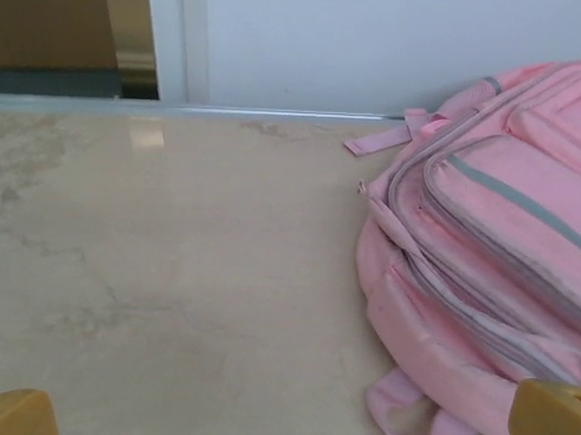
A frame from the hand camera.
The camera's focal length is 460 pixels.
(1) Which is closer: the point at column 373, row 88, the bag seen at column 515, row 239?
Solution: The bag seen at column 515, row 239.
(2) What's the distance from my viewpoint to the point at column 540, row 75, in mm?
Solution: About 507 mm.
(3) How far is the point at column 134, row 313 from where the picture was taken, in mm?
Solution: About 327 mm.
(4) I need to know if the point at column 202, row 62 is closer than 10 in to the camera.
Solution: Nope.
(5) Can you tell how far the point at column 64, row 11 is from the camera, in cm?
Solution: About 180.7 cm.
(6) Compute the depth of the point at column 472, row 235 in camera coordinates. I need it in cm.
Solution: About 33.2 cm.
